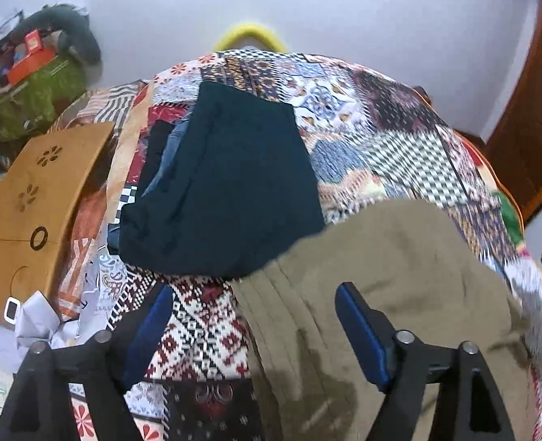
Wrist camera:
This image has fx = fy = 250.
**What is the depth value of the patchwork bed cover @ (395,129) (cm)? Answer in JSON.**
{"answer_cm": 50.3}

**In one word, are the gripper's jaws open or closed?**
Open

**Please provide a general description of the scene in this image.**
Several pieces of fabric, including a dark one and an olive-brown one, lie on a bed-like surface covered with a multicoloured patchwork cloth. A flat tan object with dark paw-print markings is at the left, and a pale wall is in the background. Black gripper fingers extend into view from the bottom edge.

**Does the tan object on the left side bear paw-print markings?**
Yes, it bears dark paw-print markings.

